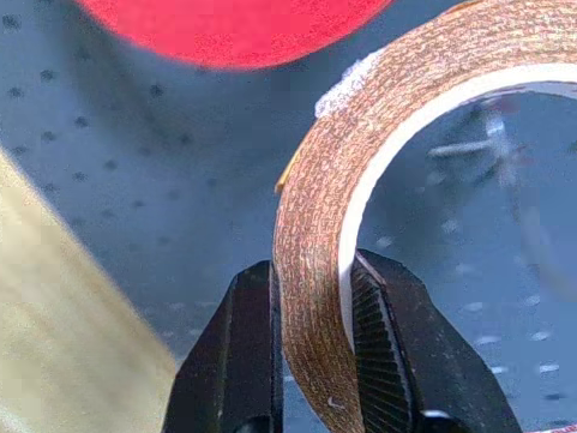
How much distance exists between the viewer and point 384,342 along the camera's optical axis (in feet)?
0.232

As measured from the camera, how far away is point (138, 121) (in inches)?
8.95

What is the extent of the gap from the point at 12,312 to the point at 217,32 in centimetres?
20.6

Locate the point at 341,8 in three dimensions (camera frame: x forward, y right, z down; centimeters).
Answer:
(12.3, 1.3, -5.2)

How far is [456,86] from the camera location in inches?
3.84

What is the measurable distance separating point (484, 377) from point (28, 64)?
23.8cm

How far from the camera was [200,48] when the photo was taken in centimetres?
13.4

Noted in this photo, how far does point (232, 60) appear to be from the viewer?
13.4 cm

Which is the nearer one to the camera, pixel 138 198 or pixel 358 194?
pixel 358 194

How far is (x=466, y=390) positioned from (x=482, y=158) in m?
0.144

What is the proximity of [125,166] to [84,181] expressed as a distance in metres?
0.033

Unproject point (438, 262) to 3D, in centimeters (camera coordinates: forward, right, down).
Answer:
(22.9, 7.1, 2.2)

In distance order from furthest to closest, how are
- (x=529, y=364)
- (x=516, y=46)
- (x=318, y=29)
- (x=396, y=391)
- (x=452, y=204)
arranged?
(x=529, y=364) → (x=452, y=204) → (x=318, y=29) → (x=516, y=46) → (x=396, y=391)

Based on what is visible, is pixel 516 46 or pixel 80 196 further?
pixel 80 196

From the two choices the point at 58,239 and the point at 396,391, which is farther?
the point at 58,239

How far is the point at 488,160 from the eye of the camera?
187 mm

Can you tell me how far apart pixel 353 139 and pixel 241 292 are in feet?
0.129

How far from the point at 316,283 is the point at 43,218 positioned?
241 millimetres

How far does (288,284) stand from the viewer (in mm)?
96

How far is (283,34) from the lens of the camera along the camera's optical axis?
0.420ft

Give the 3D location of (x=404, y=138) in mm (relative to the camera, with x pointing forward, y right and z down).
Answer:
(100, 24, -16)

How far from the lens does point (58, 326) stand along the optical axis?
0.272m

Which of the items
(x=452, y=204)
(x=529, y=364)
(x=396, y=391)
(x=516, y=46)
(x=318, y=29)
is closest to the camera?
(x=396, y=391)
